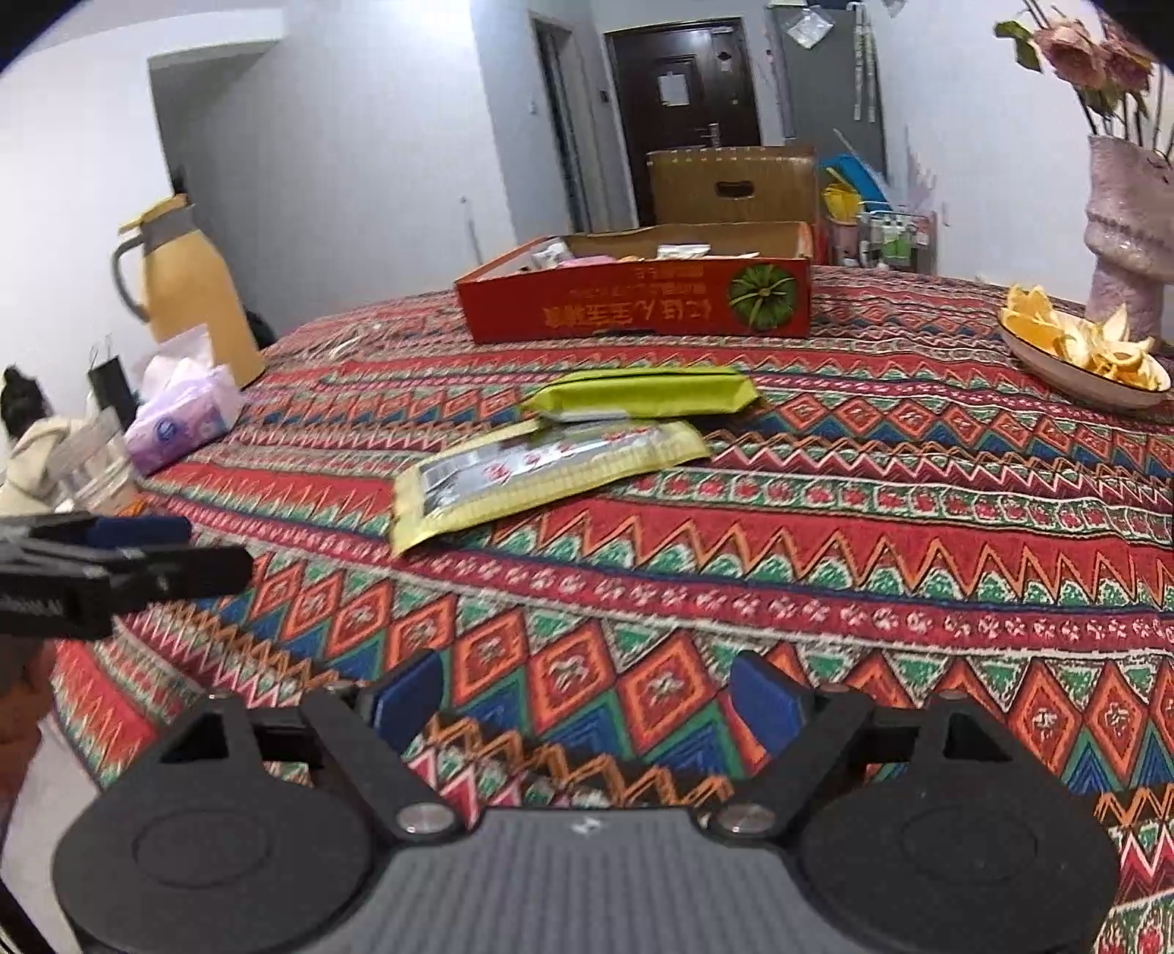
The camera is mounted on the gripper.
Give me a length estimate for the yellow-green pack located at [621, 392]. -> About 13.5 cm.
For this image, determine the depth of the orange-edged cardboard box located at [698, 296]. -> 41.4 cm or so.
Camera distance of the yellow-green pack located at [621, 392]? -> The camera is 31.3 cm from the yellow-green pack located at [621, 392].
